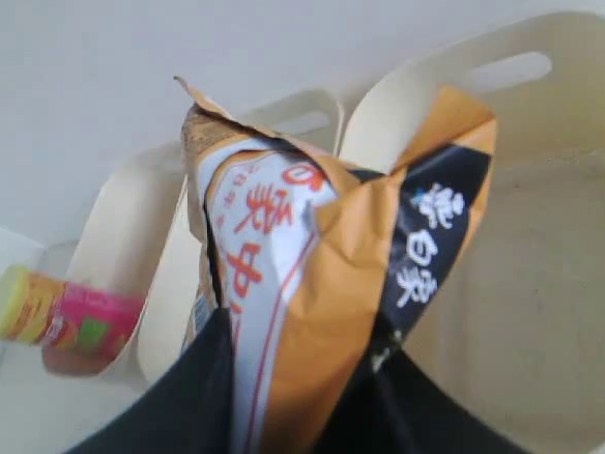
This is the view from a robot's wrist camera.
- Of the two, the point at [343, 429] and the point at [18, 217], which one is farther back? Format: JSON
- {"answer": "point at [18, 217]"}
- Could you tell me how far apart the point at [117, 324] and the point at [18, 217] really are (cm)? Format: JSON
- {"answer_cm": 51.7}
- What's the range from the camera to the point at [536, 18] (cm)? Format: JSON
- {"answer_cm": 29.5}
- Is the camera closer to the point at [211, 364] than to the point at [455, 316]? Format: JSON
- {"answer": true}
